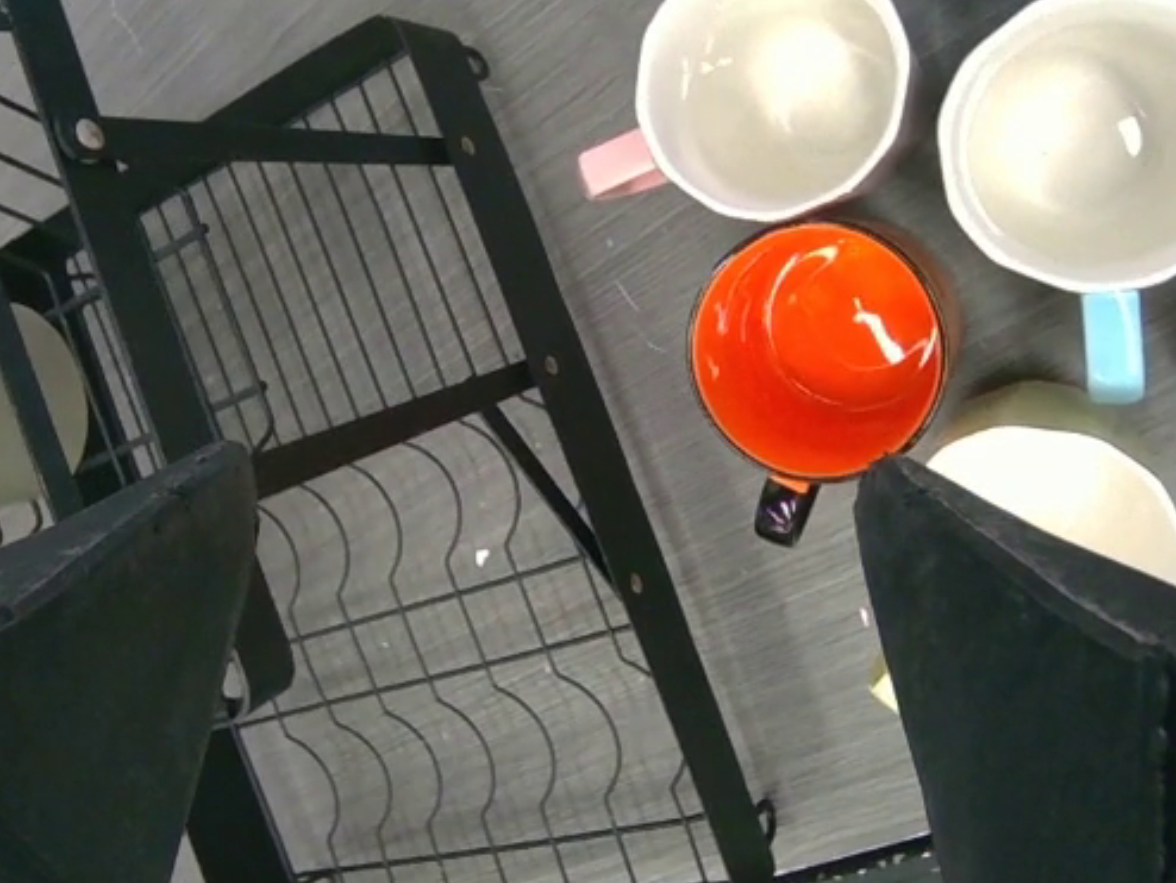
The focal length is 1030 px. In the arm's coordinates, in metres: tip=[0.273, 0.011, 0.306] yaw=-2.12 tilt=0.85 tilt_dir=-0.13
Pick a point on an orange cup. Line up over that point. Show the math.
Orange cup: pixel (827, 305)
Where the gripper would land: (846, 317)
Error right in the picture ~ -0.006 m
Error up in the picture ~ 0.004 m
Picture right, in the arm's axes = (cos(yaw), sin(yaw)) = (cos(-2.12), sin(-2.12)) = (-0.522, -0.853)
Picture up, in the arm's axes = (-sin(yaw), cos(yaw)) = (0.853, -0.522)
Move = error right * picture right + error up * picture up = -0.006 * (-0.522, -0.853) + 0.004 * (0.853, -0.522) = (0.007, 0.003) m
New position = tip + move = (0.273, 0.011) + (0.007, 0.003) = (0.280, 0.014) m
Length of the move = sqrt(0.007**2 + 0.003**2) = 0.008 m
Lined up to begin with (within 0.02 m)? 0.008 < 0.02, so yes
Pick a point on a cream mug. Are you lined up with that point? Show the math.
Cream mug: pixel (777, 65)
Where the gripper would land: (846, 317)
Error right in the picture ~ -0.013 m
Error up in the picture ~ 0.081 m
Picture right, in the arm's axes = (cos(yaw), sin(yaw)) = (cos(-2.12), sin(-2.12)) = (-0.522, -0.853)
Picture up, in the arm's axes = (-sin(yaw), cos(yaw)) = (0.853, -0.522)
Move = error right * picture right + error up * picture up = -0.013 * (-0.522, -0.853) + 0.081 * (0.853, -0.522) = (0.076, -0.031) m
New position = tip + move = (0.273, 0.011) + (0.076, -0.031) = (0.349, -0.020) m
Length of the move = sqrt(0.076**2 + (-0.031)**2) = 0.082 m
Lined up (within 0.02 m)? 0.082 >= 0.02, so no
